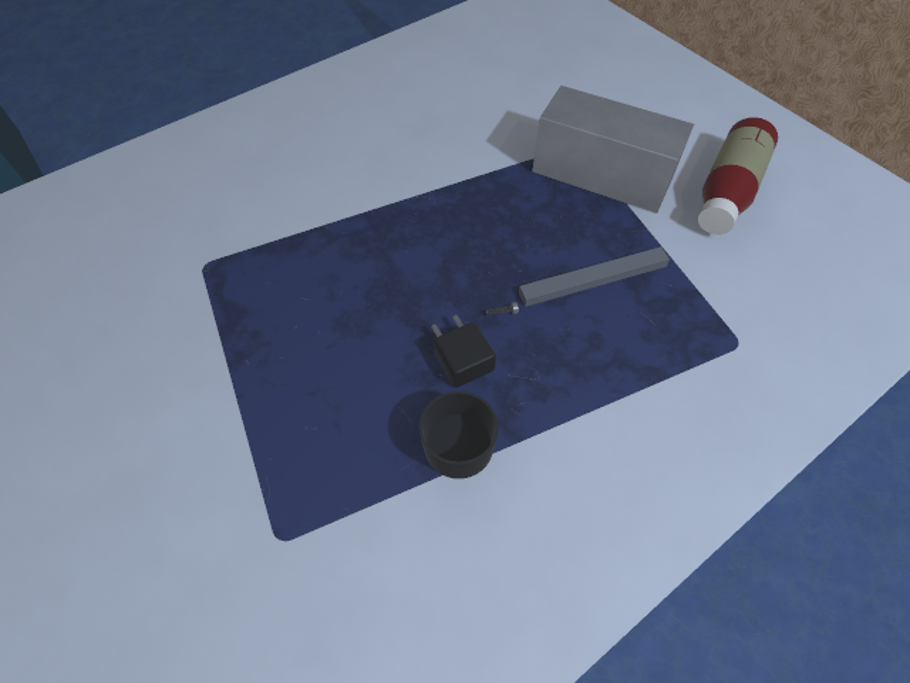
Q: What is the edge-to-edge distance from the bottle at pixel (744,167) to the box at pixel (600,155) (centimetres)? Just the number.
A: 2.8
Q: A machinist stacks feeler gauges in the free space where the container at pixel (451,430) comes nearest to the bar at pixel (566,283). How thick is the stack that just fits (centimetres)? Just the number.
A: 10.9
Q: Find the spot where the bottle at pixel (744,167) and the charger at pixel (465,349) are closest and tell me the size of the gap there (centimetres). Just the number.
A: 22.8
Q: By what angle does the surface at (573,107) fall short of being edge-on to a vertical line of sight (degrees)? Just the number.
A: 90
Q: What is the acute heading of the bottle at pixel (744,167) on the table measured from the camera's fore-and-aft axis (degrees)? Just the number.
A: 30
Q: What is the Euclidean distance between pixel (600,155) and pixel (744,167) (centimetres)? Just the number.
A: 12.4
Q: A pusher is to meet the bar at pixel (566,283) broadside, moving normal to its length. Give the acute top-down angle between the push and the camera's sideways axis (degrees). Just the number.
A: 72
